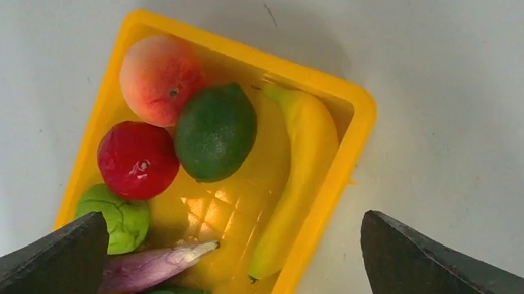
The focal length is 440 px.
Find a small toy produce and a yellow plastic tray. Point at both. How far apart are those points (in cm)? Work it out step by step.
Small toy produce: at (213, 133), depth ≈ 33.8 cm
Yellow plastic tray: at (248, 55), depth ≈ 32.0 cm
Difference across the image ≈ 6.2 cm
Depth difference = 33.8 - 32.0 = 1.8 cm
Total distance = sqrt(difference across the image^2 + depth difference^2) = sqrt(6.2^2 + 1.8^2) = 6.5 cm
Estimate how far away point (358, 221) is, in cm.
33.5
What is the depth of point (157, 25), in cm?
36.7
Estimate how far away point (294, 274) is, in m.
0.30
